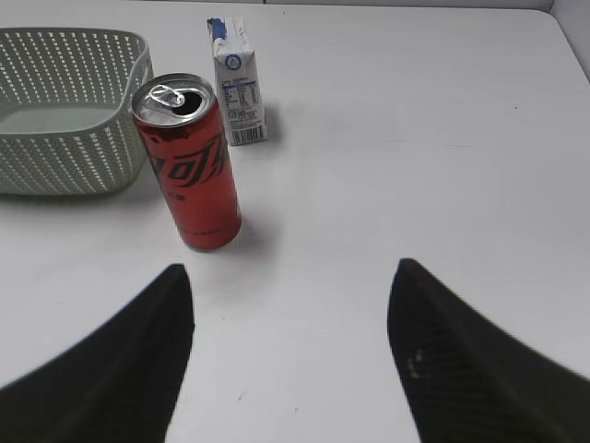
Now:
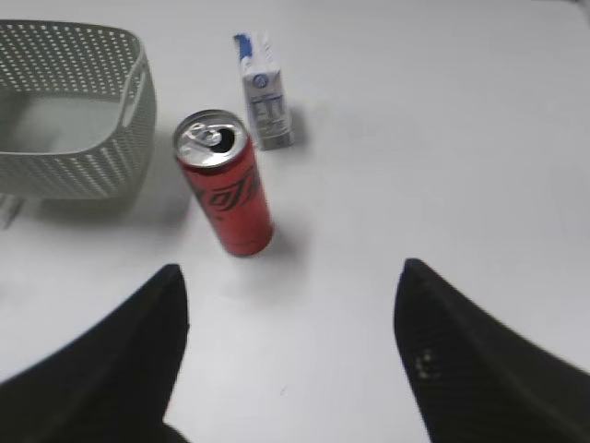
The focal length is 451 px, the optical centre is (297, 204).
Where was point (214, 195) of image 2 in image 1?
[175, 164]
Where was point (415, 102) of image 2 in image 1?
[392, 104]
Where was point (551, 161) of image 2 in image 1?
[531, 162]
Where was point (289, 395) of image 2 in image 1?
[252, 399]
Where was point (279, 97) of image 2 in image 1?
[253, 82]
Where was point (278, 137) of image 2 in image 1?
[250, 130]
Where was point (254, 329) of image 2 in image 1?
[215, 326]
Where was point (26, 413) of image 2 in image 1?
on the gripper
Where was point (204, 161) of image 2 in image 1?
[165, 122]
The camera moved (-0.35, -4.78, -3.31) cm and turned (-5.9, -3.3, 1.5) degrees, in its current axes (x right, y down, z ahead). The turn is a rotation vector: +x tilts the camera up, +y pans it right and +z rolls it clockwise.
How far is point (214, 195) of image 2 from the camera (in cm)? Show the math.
Match in image 1: (175, 164)
Lens distortion: small
Corrected for the turn = (175, 164) rotated by (5.9, 3.3, -1.5) degrees = (199, 120)
Parallax in y = 120 − 195 = -75 px
Pixels from centre = 120 − 204 = -84 px
Depth = (focal length × move down − pixels from centre × move ahead) / parallax = (451 × (-4.78) − (-84) × (-3.31)) / (-75) = (-2155.78 − 278.04) / (-75) = -2433.82 / (-75) = 32.5 cm
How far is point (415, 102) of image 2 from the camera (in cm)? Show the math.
Match in image 1: (392, 104)
Lens distortion: small
Corrected for the turn = (392, 104) rotated by (5.9, 3.3, -1.5) degrees = (419, 49)
Parallax in y = 49 − 102 = -53 px
Pixels from centre = 49 − 204 = -155 px
Depth = (focal length × move down − pixels from centre × move ahead) / parallax = (451 × (-4.78) − (-155) × (-3.31)) / (-53) = (-2155.78 − 513.05) / (-53) = -2668.83 / (-53) = 50.4 cm
